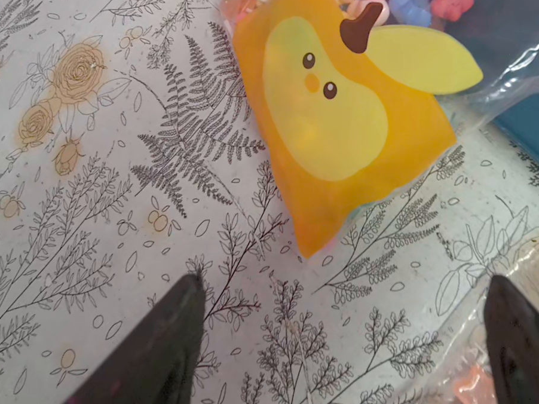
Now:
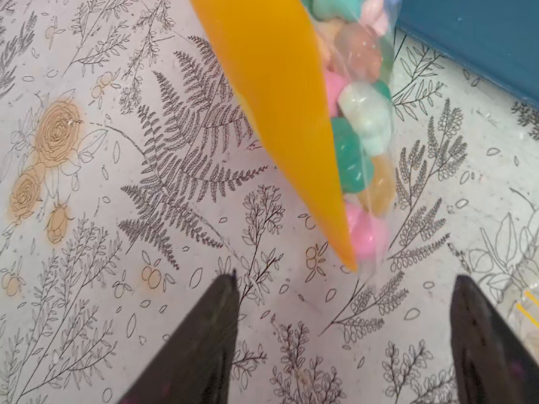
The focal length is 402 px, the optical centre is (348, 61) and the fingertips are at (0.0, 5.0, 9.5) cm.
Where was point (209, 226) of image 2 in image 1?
[221, 184]
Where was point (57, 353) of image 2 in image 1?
[50, 277]
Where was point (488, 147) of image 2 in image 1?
[482, 159]
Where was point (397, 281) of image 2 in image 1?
[388, 257]
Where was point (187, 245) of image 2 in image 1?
[198, 197]
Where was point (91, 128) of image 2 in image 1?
[114, 75]
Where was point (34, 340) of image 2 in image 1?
[28, 262]
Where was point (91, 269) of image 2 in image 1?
[96, 204]
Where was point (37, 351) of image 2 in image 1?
[29, 272]
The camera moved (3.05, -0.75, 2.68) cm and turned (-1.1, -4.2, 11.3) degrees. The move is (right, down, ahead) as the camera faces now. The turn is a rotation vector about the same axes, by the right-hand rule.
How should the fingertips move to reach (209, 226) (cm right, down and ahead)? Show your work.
In image 1: (221, 184)
Lens distortion: small
Without the rotation = (221, 184) rotated by (1.1, 4.2, -11.3) degrees = (278, 193)
Disparity in x = 278 − 209 = 69 px
Pixels from centre = 278 − 348 = -70 px
Depth = (focal length × move right − pixels from centre × move ahead) ÷ disparity = (402 × 3.05 − (-70) × 2.68) ÷ 69 = (1226.1 − (-187.6)) ÷ 69 = 1413.7 ÷ 69 = 20.5 cm
Right of the camera ≈ -7.1 cm
Down from the camera ≈ 7.9 cm
Offset = (right, down, depth) − fingertips = (-7.1, 7.9, 20.5) − (0.0, 5.0, 9.5) = (-7.1, 2.9, 11.0) cm
Would closing now pinch that exact spot? no
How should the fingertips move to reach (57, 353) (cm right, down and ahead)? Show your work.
In image 1: (50, 277)
Lens distortion: small
Without the rotation = (50, 277) rotated by (1.1, 4.2, -11.3) degrees = (140, 306)
Disparity in x = 140 − 57 = 83 px
Pixels from centre = 140 − 348 = -208 px
Depth = (focal length × move right − pixels from centre × move ahead) ÷ disparity = (402 × 3.05 − (-208) × 2.68) ÷ 83 = (1226.1 − (-557.44)) ÷ 83 = 1783.54 ÷ 83 = 21.5 cm
Right of the camera ≈ -15.6 cm
Down from the camera ≈ 14.6 cm
Offset = (right, down, depth) − fingertips = (-15.6, 14.6, 21.5) − (0.0, 5.0, 9.5) = (-15.6, 9.6, 12.0) cm
Would closing now pinch that exact spot? no
